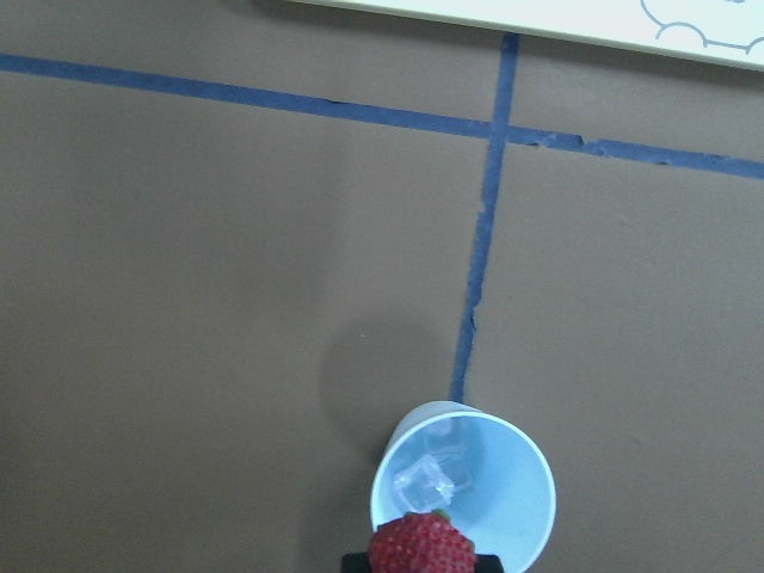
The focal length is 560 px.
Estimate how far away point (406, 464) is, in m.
0.309
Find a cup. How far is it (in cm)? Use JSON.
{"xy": [507, 496], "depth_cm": 27.0}
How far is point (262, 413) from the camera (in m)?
0.315
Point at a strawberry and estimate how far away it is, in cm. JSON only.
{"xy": [420, 547], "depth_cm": 14.3}
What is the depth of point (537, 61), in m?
0.321
